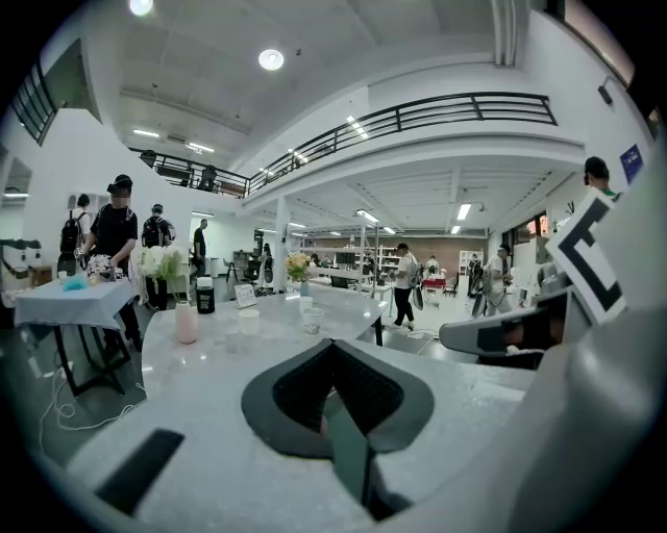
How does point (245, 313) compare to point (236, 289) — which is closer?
point (245, 313)

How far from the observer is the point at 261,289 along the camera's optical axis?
10.954 ft

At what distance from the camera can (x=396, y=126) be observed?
79.25 inches

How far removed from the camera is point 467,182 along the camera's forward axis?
89.68 inches

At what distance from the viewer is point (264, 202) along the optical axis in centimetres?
406.2

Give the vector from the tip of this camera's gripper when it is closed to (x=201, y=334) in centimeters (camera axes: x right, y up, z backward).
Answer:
(-45.7, -19.5, -30.5)

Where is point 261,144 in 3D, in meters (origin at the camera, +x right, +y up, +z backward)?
(-2.402, 3.933, -4.223)

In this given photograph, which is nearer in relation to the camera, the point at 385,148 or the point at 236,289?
the point at 236,289

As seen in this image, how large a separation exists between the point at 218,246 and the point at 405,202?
5.818 metres

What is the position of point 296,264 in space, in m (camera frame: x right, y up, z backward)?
(-0.222, -0.016, -0.926)

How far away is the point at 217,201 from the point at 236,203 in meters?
0.635

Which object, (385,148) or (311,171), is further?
(311,171)

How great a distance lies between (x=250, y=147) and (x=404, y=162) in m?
5.431

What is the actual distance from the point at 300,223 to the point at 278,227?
2.020 metres

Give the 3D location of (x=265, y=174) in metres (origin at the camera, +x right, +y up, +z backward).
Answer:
(-2.071, 2.679, -4.198)

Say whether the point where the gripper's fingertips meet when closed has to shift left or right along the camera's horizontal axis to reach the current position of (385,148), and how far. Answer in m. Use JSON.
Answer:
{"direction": "right", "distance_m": 0.752}

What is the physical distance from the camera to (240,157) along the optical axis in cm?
470.7

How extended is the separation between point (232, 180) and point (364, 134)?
4418mm

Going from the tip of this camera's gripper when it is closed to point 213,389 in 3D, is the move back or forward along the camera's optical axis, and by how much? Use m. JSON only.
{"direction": "forward", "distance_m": 0.115}

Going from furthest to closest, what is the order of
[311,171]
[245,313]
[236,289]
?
[311,171] → [236,289] → [245,313]

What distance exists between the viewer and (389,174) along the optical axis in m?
2.226

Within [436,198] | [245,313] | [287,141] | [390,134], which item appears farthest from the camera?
[287,141]

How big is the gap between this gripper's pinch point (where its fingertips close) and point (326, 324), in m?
0.569

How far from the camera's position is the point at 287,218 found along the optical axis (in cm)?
361.2

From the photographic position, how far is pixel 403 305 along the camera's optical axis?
2.622 m

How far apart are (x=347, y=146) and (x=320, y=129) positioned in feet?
6.326

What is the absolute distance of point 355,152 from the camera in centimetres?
221.0
